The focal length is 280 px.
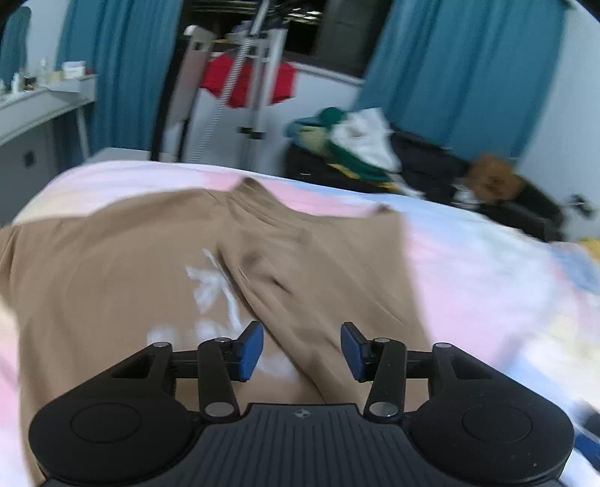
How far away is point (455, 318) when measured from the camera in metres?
0.29

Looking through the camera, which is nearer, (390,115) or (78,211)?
(78,211)

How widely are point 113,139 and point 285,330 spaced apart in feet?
5.45

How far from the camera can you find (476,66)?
108.8 cm

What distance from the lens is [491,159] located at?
129.6 cm

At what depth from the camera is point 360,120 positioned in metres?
1.04

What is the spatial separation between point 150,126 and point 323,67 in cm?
99.2

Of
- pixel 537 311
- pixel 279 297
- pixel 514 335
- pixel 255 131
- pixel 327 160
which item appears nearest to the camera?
pixel 279 297

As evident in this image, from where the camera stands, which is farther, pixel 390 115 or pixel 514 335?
pixel 390 115

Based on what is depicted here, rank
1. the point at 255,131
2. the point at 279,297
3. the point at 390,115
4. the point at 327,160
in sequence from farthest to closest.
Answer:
the point at 390,115, the point at 327,160, the point at 255,131, the point at 279,297

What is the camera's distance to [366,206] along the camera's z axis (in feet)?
1.36

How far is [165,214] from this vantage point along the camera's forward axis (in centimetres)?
25.6

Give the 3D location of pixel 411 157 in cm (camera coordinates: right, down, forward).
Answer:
(45.4, -42.8, 104.4)

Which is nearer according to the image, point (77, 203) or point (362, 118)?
point (77, 203)

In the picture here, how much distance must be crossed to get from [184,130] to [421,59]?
1.26 metres

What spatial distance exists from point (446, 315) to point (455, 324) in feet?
0.05

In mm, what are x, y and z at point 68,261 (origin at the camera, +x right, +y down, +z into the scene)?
(-193, 1, 170)

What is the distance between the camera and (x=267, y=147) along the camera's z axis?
4.756 feet

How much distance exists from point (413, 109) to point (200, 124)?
3.841 ft

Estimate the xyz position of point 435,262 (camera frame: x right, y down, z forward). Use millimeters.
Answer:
(190, 2, 366)

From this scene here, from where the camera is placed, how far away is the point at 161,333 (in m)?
0.17

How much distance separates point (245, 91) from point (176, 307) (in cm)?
104.8

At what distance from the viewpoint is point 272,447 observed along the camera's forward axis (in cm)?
5.0
